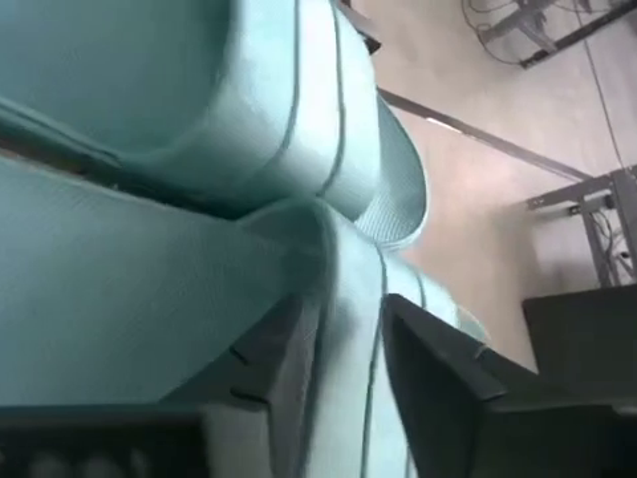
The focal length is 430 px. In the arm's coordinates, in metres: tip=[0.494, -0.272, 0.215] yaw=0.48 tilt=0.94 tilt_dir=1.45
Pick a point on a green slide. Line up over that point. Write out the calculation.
Green slide: pixel (341, 319)
Spot straight below the gripper: (353, 310)
Gap right in the image ~ -0.006 m
Gap up in the image ~ -0.003 m
Image right, in the arm's axes = (cos(yaw), sin(yaw)) = (cos(0.48), sin(0.48)) = (0.887, 0.462)
Image up, in the arm's axes = (-sin(yaw), cos(yaw)) = (-0.462, 0.887)
Move = gap right * image right + gap up * image up = -0.006 * (0.887, 0.462) + (-0.003) * (-0.462, 0.887) = (-0.004, -0.005) m
Goal = tip + move = (0.494, -0.272) + (-0.004, -0.005) = (0.490, -0.277) m
Length of the move = sqrt((-0.004)**2 + (-0.005)**2) = 0.006 m
Lined up already (within 0.02 m)? 0.006 < 0.02, so yes
